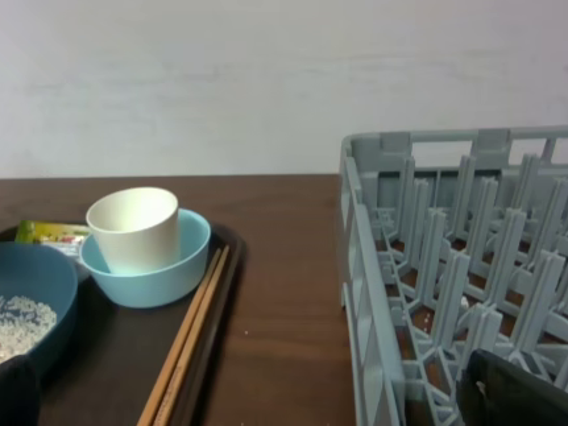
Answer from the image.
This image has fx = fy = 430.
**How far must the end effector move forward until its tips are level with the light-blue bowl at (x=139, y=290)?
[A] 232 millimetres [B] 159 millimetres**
[A] 232 millimetres

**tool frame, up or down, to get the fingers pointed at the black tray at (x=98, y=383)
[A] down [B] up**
[A] down

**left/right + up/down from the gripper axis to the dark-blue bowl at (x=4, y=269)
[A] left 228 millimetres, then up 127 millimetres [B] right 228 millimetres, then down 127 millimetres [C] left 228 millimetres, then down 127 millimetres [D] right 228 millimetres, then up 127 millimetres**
[C] left 228 millimetres, then down 127 millimetres

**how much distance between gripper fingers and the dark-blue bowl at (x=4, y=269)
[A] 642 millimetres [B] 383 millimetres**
[B] 383 millimetres

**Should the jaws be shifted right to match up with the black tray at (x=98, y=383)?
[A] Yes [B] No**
[B] No

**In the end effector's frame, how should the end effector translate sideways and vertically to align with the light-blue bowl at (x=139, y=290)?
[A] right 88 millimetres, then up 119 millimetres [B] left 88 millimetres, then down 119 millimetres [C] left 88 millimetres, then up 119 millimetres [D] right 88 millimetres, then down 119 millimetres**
[B] left 88 millimetres, then down 119 millimetres

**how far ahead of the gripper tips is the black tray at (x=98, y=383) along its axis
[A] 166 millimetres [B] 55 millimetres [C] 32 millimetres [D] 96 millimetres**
[A] 166 millimetres

